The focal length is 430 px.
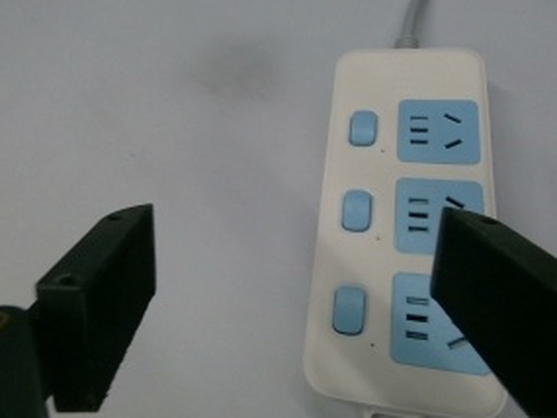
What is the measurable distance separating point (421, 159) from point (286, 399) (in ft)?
0.39

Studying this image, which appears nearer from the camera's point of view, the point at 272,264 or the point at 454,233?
the point at 454,233

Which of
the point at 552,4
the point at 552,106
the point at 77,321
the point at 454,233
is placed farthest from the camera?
the point at 552,4

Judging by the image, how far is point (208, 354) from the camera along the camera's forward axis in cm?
19.5

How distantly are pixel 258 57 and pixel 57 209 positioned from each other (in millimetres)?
153

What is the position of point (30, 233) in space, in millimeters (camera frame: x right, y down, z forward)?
(-144, 14, 238)

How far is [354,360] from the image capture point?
0.520ft

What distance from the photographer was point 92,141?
0.26m

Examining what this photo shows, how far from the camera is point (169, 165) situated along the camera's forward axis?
24.2 centimetres

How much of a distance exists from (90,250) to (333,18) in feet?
0.79

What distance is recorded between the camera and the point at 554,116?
0.22m

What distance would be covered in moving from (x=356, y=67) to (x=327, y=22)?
0.07 m

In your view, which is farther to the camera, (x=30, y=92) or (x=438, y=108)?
(x=30, y=92)

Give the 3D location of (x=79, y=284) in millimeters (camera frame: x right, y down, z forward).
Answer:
(-32, 12, 67)

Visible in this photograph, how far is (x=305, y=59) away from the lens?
0.846 feet

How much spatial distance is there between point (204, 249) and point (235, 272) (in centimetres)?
2.1

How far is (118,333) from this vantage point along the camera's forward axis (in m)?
0.08

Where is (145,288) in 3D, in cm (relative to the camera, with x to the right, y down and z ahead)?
(-2.9, 1.8, 9.3)

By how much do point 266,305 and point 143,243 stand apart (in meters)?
0.12

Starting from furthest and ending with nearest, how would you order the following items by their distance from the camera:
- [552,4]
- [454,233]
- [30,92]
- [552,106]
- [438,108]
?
[30,92] > [552,4] > [552,106] > [438,108] > [454,233]

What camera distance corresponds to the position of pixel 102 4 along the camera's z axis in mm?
314

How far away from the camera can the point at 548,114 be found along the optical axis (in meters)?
0.22

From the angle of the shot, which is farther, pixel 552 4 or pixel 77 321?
pixel 552 4
